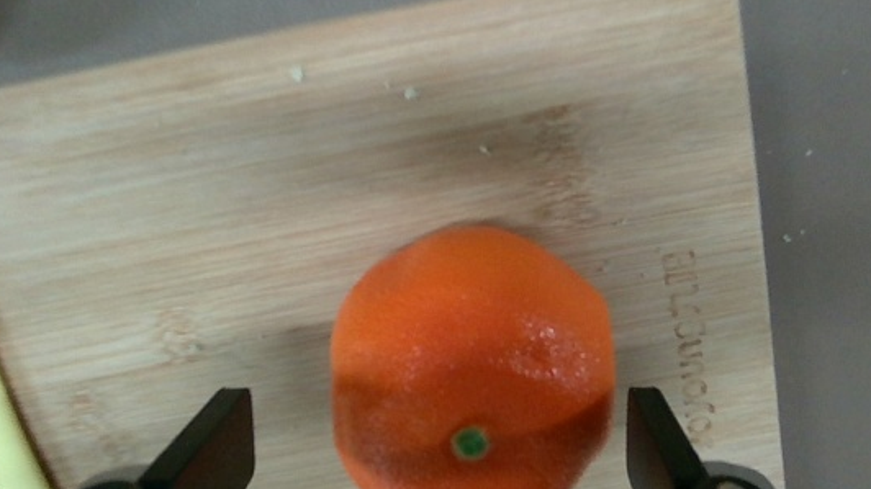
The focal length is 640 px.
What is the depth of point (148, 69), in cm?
17.3
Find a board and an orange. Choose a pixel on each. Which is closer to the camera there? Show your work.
Board: pixel (169, 216), depth: about 18.2 cm
Orange: pixel (473, 350), depth: about 13.7 cm
Compare the depths: 13.7 < 18.2
Closer: orange
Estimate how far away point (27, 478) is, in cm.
19.6
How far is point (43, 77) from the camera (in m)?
0.187
